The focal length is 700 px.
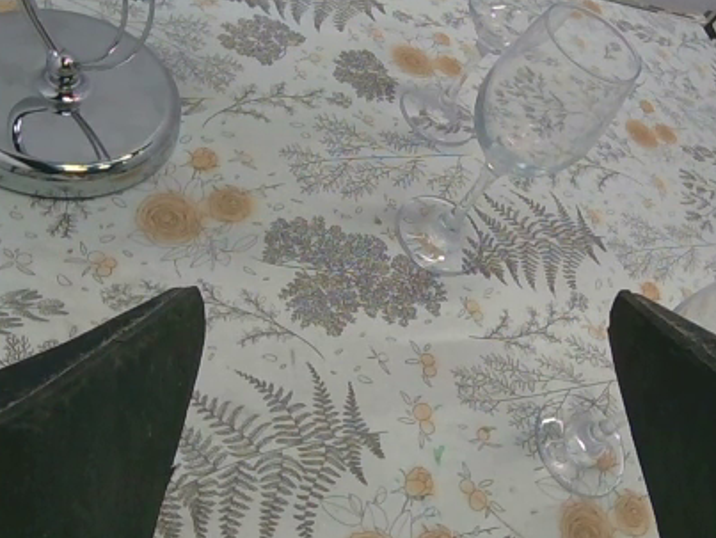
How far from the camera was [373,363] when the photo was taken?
1.450ft

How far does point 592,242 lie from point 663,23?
45.5 centimetres

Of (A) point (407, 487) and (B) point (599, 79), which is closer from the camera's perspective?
(B) point (599, 79)

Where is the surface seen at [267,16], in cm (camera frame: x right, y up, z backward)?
(-7.6, 21.2, -58.1)

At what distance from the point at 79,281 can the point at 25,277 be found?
27 millimetres

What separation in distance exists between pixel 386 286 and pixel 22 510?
394mm

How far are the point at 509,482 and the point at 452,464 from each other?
0.130 feet

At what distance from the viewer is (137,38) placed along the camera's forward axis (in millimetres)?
507

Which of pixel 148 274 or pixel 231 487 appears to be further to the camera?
pixel 148 274

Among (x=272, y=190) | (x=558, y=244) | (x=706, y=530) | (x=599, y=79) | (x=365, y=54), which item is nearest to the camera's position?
(x=706, y=530)

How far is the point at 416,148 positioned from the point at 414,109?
0.045m

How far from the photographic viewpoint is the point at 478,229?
21.11 inches

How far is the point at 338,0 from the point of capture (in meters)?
0.627

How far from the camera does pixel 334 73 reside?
0.573 metres

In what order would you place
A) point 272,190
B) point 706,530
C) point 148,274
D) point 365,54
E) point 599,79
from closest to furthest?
point 706,530 → point 599,79 → point 148,274 → point 272,190 → point 365,54

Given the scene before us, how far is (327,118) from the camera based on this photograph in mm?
541

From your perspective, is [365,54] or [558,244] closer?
[558,244]

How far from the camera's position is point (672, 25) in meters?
0.872

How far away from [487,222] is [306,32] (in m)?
0.225

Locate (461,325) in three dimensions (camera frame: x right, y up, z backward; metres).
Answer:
(0.072, -0.039, -0.482)

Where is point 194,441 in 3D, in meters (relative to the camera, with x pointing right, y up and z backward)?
(-0.085, -0.090, -0.379)

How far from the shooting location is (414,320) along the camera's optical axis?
1.543ft

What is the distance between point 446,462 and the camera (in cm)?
42.4
